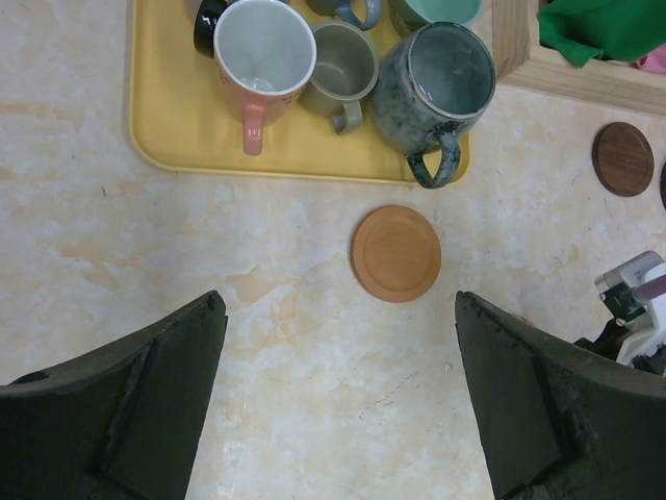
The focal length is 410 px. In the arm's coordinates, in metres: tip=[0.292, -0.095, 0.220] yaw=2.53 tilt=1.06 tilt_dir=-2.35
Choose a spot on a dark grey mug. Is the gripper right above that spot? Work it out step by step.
Dark grey mug: pixel (444, 89)
Going straight down, the gripper lands at: (275, 311)
Gap right in the picture ≈ 0.145 m
Gap up in the picture ≈ 0.201 m
Picture right, in the arm's axes = (cos(yaw), sin(yaw)) = (cos(2.53), sin(2.53)) = (-0.819, 0.574)
Picture up, in the arm's axes = (-sin(yaw), cos(yaw)) = (-0.574, -0.819)
Move = gap right × picture right + gap up × picture up = 0.145 × (-0.819, 0.574) + 0.201 × (-0.574, -0.819) = (-0.234, -0.081) m
Goal = tip + move = (0.292, -0.095) + (-0.234, -0.081) = (0.058, -0.176) m
Length of the move = √((-0.234)² + (-0.081)²) = 0.248 m
Lined up (within 0.02 m)? 0.248 ≥ 0.02, so no
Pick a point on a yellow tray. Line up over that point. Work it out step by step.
Yellow tray: pixel (183, 130)
Going straight down, the gripper lands at: (275, 311)
Gap right in the picture ≈ -0.081 m
Gap up in the picture ≈ 0.146 m
Picture right, in the arm's axes = (cos(yaw), sin(yaw)) = (cos(2.53), sin(2.53)) = (-0.819, 0.574)
Picture up, in the arm's axes = (-sin(yaw), cos(yaw)) = (-0.574, -0.819)
Move = gap right × picture right + gap up × picture up = -0.081 × (-0.819, 0.574) + 0.146 × (-0.574, -0.819) = (-0.017, -0.166) m
Goal = tip + move = (0.292, -0.095) + (-0.017, -0.166) = (0.275, -0.261) m
Length of the move = √((-0.017)² + (-0.166)²) = 0.167 m
Already lined up (within 0.02 m)? 0.167 ≥ 0.02, so no
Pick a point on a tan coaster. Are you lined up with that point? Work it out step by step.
Tan coaster: pixel (396, 250)
Going straight down, the gripper lands at: (275, 311)
Gap right in the picture ≈ 0.110 m
Gap up in the picture ≈ 0.055 m
Picture right, in the arm's axes = (cos(yaw), sin(yaw)) = (cos(2.53), sin(2.53)) = (-0.819, 0.574)
Picture up, in the arm's axes = (-sin(yaw), cos(yaw)) = (-0.574, -0.819)
Move = gap right × picture right + gap up × picture up = 0.110 × (-0.819, 0.574) + 0.055 × (-0.574, -0.819) = (-0.122, 0.018) m
Goal = tip + move = (0.292, -0.095) + (-0.122, 0.018) = (0.170, -0.077) m
Length of the move = √((-0.122)² + 0.018²) = 0.123 m
Lined up (within 0.02 m)? 0.123 ≥ 0.02, so no
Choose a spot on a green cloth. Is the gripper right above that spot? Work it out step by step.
Green cloth: pixel (620, 30)
Going straight down, the gripper lands at: (275, 311)
Gap right in the picture ≈ 0.308 m
Gap up in the picture ≈ 0.261 m
Picture right, in the arm's axes = (cos(yaw), sin(yaw)) = (cos(2.53), sin(2.53)) = (-0.819, 0.574)
Picture up, in the arm's axes = (-sin(yaw), cos(yaw)) = (-0.574, -0.819)
Move = gap right × picture right + gap up × picture up = 0.308 × (-0.819, 0.574) + 0.261 × (-0.574, -0.819) = (-0.402, -0.037) m
Goal = tip + move = (0.292, -0.095) + (-0.402, -0.037) = (-0.110, -0.132) m
Length of the move = √((-0.402)² + (-0.037)²) = 0.404 m
Lined up (within 0.02 m)? 0.404 ≥ 0.02, so no
